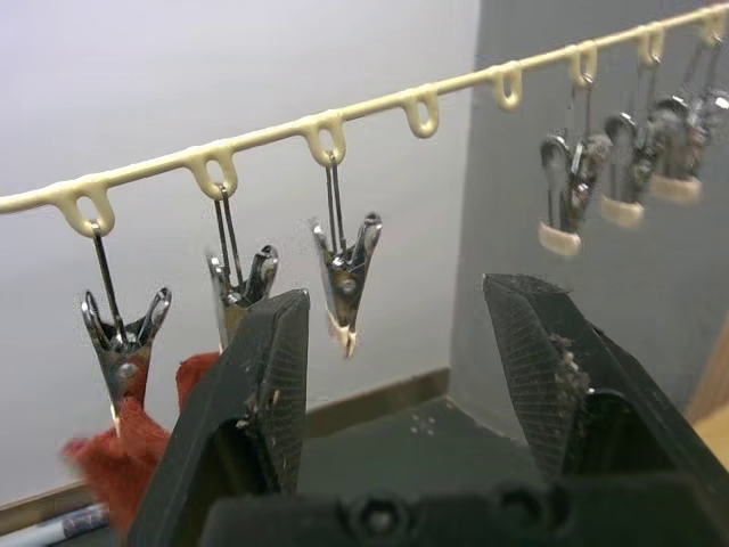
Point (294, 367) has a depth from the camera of 9 cm.
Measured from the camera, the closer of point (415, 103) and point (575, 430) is point (575, 430).
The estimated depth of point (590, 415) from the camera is 6 cm.
